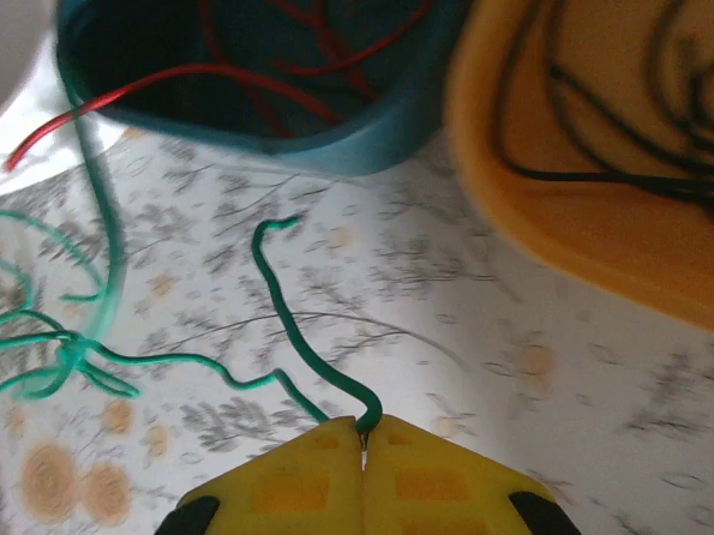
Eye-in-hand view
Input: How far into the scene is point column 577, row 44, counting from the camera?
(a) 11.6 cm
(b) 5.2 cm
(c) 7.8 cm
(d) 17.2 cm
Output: (d) 17.2 cm
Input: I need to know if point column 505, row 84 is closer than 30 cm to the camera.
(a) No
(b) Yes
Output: (b) Yes
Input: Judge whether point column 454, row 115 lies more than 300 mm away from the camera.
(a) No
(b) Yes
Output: (a) No
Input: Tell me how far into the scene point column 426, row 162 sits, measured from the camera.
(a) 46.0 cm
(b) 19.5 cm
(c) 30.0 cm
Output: (b) 19.5 cm
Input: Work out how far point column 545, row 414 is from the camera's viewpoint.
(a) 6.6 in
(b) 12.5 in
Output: (a) 6.6 in
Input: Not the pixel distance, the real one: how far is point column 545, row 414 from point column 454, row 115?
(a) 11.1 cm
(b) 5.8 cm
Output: (a) 11.1 cm
